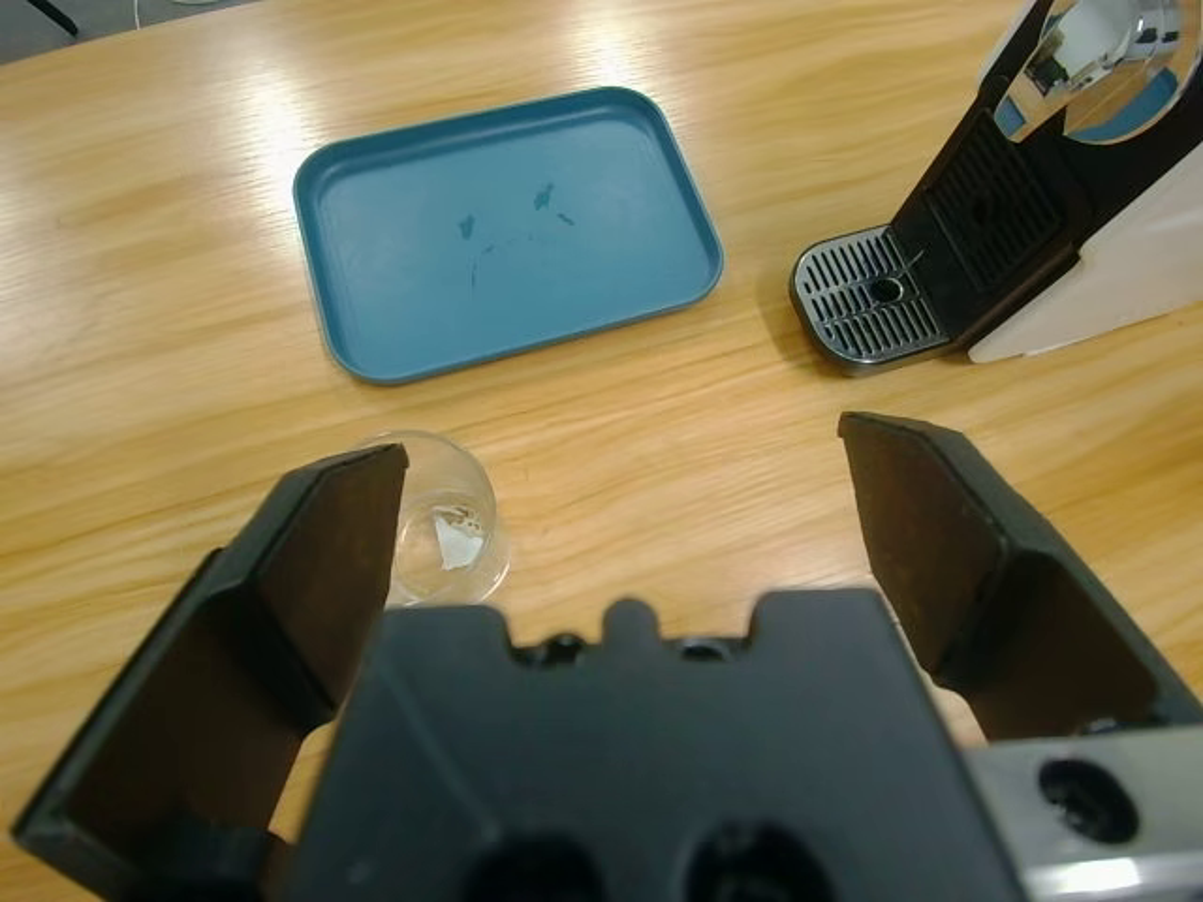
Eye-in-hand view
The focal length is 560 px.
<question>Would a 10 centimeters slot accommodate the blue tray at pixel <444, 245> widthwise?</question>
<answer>no</answer>
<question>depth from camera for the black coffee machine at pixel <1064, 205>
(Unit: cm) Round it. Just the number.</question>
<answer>23</answer>
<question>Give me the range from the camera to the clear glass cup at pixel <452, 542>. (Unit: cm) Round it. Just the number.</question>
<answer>29</answer>
